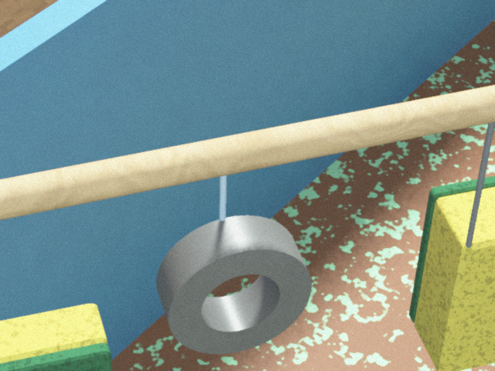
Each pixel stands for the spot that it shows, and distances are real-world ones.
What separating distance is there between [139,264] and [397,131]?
44.3cm

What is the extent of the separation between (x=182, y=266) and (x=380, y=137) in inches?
3.53

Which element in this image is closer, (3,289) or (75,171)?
(75,171)

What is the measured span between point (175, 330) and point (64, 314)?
4.3 cm

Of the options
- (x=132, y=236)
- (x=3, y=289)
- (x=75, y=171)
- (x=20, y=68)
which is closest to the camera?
(x=75, y=171)

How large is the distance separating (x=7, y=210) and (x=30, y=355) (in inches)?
2.60

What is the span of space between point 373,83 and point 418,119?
0.596 metres

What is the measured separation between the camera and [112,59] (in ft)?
2.644

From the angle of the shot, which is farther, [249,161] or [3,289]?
[3,289]

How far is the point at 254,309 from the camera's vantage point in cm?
56.0

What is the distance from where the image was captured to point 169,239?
96.0cm

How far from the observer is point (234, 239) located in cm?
52.9

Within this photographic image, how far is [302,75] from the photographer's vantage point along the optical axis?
3.317 feet

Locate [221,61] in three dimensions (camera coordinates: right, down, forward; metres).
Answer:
(-0.017, -0.081, 0.908)

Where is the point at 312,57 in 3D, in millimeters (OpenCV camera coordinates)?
(47, -93, 1011)

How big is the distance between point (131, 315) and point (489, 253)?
1.356 feet

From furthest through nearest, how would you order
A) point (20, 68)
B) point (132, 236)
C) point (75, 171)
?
1. point (132, 236)
2. point (20, 68)
3. point (75, 171)

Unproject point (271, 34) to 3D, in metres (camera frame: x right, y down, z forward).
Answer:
(0.016, -0.102, 0.946)

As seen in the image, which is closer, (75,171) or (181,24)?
(75,171)

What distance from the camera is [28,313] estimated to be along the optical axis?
85.6cm

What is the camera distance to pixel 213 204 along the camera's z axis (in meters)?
0.989

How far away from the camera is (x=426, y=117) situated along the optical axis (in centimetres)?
52.7

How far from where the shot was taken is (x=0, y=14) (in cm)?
282.4
